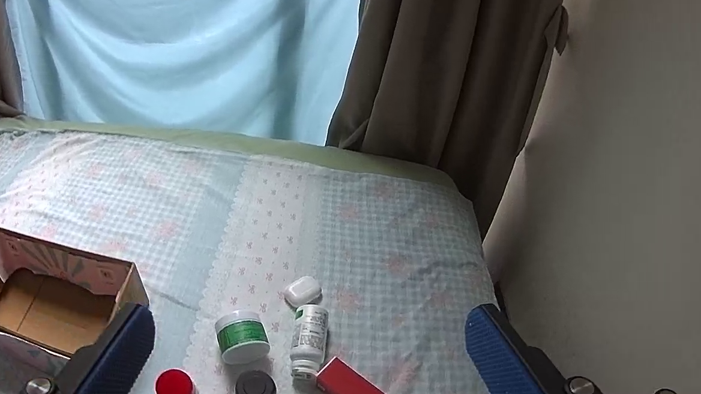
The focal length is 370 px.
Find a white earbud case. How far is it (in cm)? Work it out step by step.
Position in the image: (303, 291)
Opposite edges: (283, 297), (320, 286)
Apparent size = √((320 − 283)² + (297 − 286)²) = 39 px
Physical size ≈ 6.1 cm
Depth = focal length × physical size / apparent size = 370 × 6.1 / 39 = 57.9 cm
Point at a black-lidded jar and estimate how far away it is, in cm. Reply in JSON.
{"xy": [255, 391], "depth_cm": 42.2}
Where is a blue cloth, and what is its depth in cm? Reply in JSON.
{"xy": [188, 21], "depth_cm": 94.8}
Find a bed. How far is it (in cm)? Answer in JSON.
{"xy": [368, 225], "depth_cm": 72.2}
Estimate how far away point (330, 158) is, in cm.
88.1
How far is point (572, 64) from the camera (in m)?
0.599
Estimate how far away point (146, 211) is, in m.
0.699
